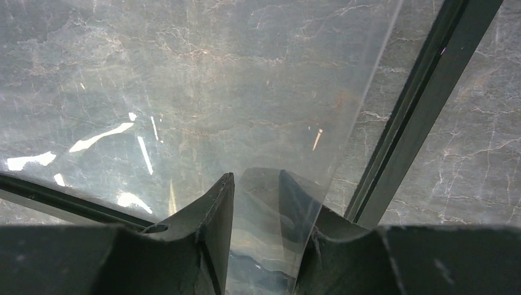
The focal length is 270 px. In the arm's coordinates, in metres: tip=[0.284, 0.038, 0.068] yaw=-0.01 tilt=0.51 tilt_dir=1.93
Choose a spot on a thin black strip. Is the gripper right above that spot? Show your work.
Thin black strip: pixel (466, 16)
Spot straight below the gripper: (272, 138)
Gap right in the picture ≈ 0.108 m
Gap up in the picture ≈ 0.084 m
Picture right, in the arm's axes = (cos(yaw), sin(yaw)) = (cos(-0.01), sin(-0.01)) = (1.000, -0.010)
Picture up, in the arm's axes = (-sin(yaw), cos(yaw)) = (0.010, 1.000)
Move = gap right × picture right + gap up × picture up = 0.108 × (1.000, -0.010) + 0.084 × (0.010, 1.000) = (0.109, 0.083) m
New position = tip + move = (0.284, 0.038) + (0.109, 0.083) = (0.393, 0.121) m
Distance to move = √(0.109² + 0.083²) = 0.137 m
Lined up (within 0.02 m)? 0.137 ≥ 0.02, so no
